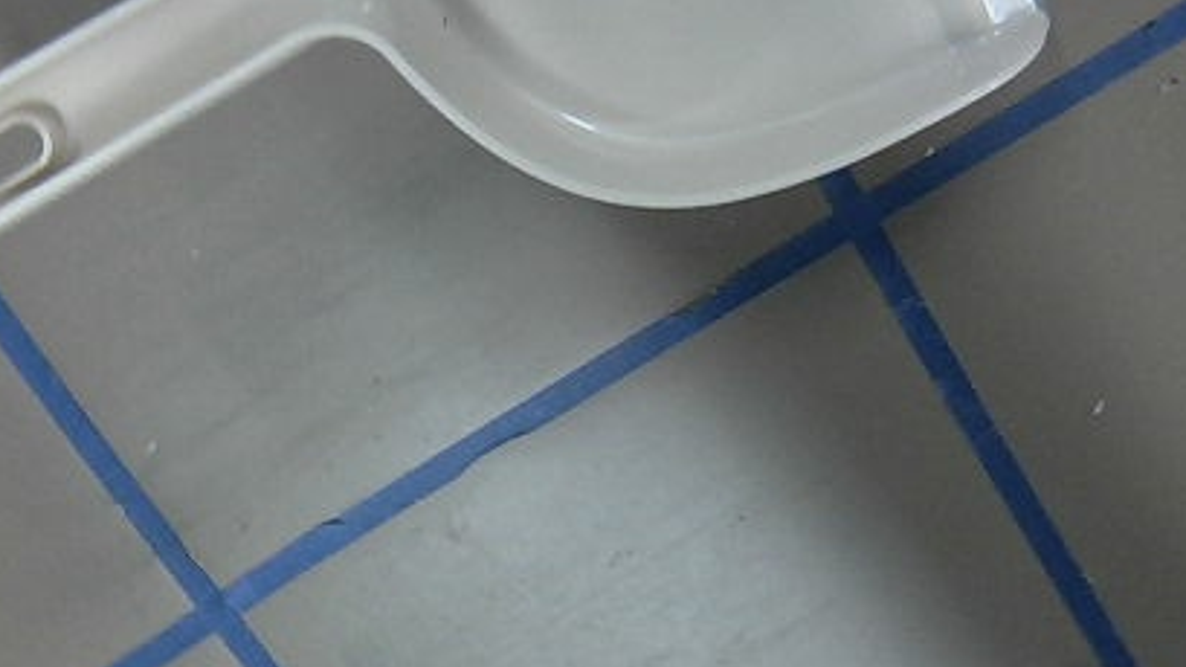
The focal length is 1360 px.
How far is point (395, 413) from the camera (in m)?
0.422
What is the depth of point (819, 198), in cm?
40.5
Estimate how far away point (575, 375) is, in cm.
41.9
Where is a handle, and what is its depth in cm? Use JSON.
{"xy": [18, 140], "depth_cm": 32.8}
